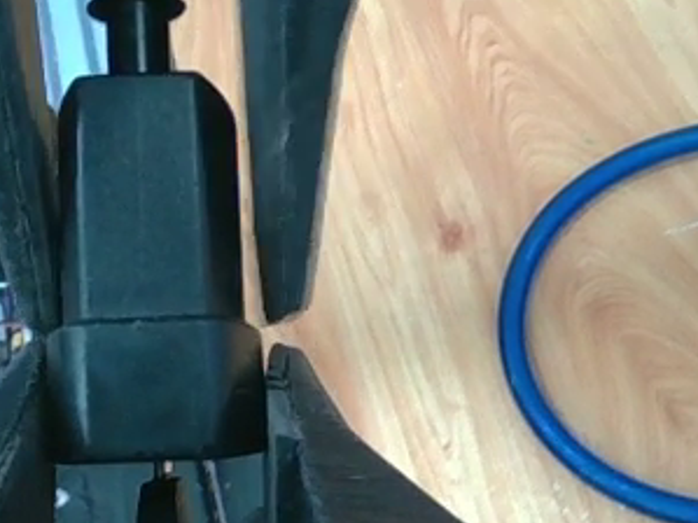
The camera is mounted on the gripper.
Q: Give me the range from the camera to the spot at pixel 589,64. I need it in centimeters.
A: The camera is 49.9 centimeters from the spot at pixel 589,64.
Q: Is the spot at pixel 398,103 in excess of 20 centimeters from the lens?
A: yes
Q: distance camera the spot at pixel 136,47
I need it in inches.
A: It's about 5.2 inches away.
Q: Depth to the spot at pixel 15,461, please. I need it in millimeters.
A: Maybe 98 millimeters.
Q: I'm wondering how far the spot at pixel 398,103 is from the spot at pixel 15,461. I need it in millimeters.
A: Looks like 448 millimeters.
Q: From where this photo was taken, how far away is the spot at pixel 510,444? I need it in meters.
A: Maybe 0.442 meters.
